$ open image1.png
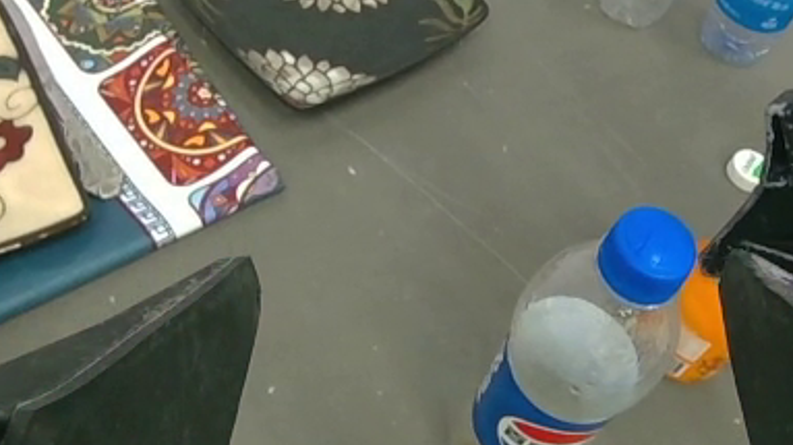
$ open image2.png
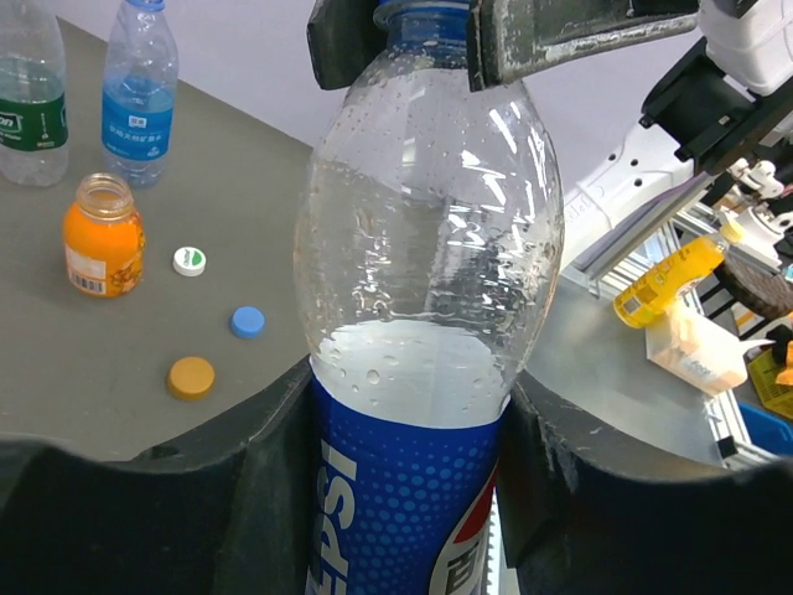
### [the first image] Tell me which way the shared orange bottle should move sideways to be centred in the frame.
Left

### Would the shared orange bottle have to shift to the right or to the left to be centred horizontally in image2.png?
Right

